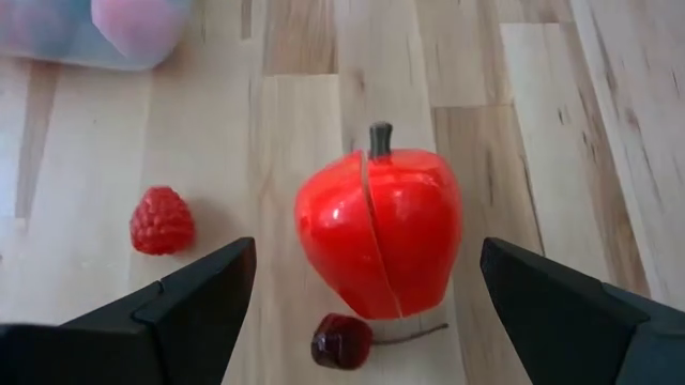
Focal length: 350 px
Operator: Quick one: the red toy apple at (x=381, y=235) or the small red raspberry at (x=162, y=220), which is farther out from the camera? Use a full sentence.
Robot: Seen from the camera, of the small red raspberry at (x=162, y=220) and the red toy apple at (x=381, y=235) the further one is the small red raspberry.
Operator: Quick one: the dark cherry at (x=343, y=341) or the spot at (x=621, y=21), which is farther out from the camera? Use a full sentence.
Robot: Seen from the camera, of the spot at (x=621, y=21) and the dark cherry at (x=343, y=341) the further one is the spot at (x=621, y=21).
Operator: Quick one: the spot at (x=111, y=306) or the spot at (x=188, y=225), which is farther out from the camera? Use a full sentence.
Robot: Seen from the camera, of the spot at (x=188, y=225) and the spot at (x=111, y=306) the further one is the spot at (x=188, y=225).
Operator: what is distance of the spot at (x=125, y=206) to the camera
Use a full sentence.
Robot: Looking through the camera, the spot at (x=125, y=206) is about 146 mm away.
